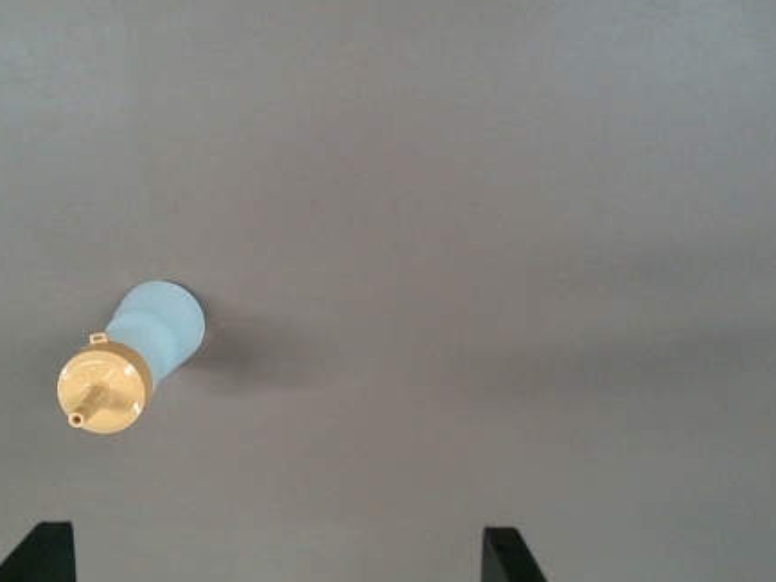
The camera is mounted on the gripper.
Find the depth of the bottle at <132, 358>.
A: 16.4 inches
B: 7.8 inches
A
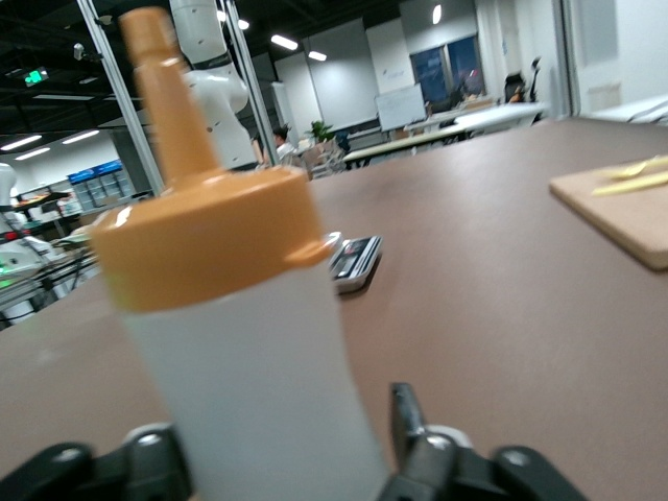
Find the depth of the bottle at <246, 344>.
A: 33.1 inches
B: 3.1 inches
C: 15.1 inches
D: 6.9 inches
B
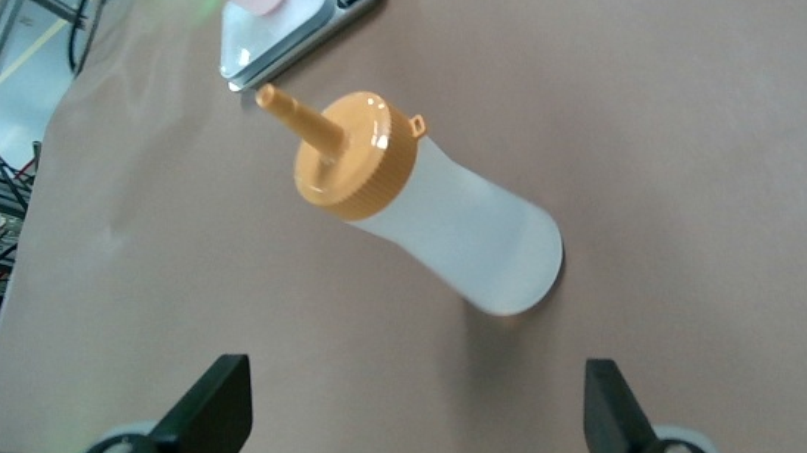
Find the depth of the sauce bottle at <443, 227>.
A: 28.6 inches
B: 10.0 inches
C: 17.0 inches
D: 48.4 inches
B
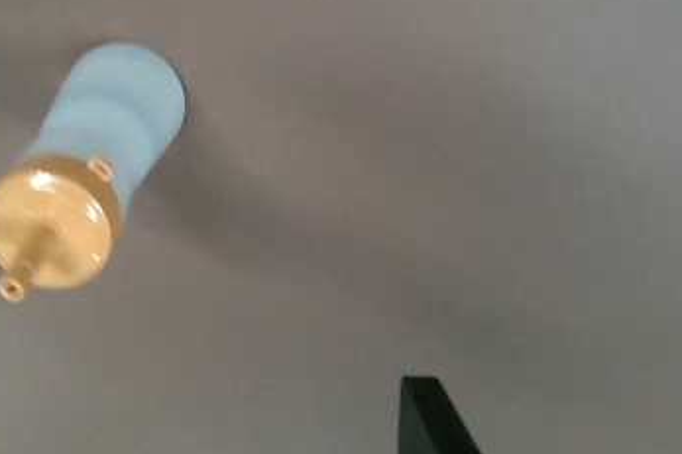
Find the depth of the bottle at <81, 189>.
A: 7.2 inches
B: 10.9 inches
B
